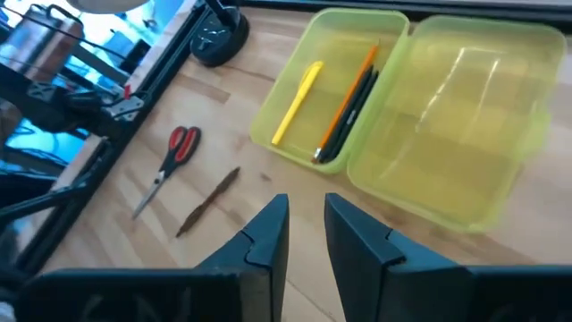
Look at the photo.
- Need depth of the spot at column 539, row 133 from the camera. (Unit: cm)
- 26.1 centimeters.
- please estimate depth for the yellow pen at pixel column 295, row 104
(Unit: cm)
- 40.4 centimeters.
- depth of the spot at column 37, row 72 relative to the spot at column 355, row 166, how much more
(Unit: cm)
- 89.9 centimeters.
- Please determine how far apart the yellow pen at pixel column 295, row 104 and the spot at column 543, row 43 are. (Unit: cm)
- 27.2 centimeters.
